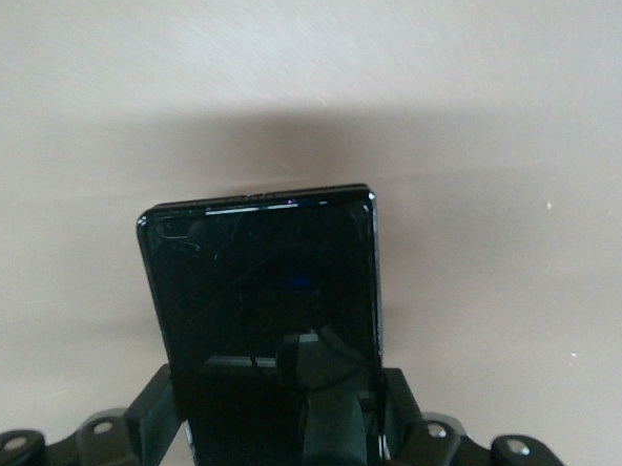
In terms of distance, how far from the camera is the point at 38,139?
6.60 inches

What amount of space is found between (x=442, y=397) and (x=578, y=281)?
0.292 ft

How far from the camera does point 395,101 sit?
0.165 m

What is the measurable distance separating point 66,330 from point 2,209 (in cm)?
6.3

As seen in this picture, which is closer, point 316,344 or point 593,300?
point 316,344

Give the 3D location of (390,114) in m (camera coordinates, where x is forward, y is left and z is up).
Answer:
(0.167, -0.033, 0.049)

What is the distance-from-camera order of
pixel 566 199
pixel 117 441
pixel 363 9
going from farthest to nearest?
pixel 566 199 → pixel 363 9 → pixel 117 441

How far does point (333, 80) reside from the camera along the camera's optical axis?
16.2 cm

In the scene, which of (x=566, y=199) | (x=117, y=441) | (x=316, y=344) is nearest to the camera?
(x=117, y=441)

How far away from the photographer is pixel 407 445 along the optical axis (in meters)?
0.103

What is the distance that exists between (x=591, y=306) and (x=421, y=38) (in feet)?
0.500

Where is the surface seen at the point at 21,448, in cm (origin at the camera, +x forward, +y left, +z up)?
(10.0, 7.2, -5.4)

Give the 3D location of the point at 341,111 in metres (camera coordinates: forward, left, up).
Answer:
(0.166, -0.013, 0.050)

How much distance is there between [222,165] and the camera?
17.3 cm

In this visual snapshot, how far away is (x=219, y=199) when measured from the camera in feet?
0.400

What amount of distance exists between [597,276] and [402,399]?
13.1 cm

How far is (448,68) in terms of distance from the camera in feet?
0.530

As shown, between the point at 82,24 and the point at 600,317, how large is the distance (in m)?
0.265

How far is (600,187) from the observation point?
0.584 ft

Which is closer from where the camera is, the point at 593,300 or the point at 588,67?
the point at 588,67

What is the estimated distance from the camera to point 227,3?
0.501 ft

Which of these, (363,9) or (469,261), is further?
(469,261)

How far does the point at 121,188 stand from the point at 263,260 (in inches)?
3.57
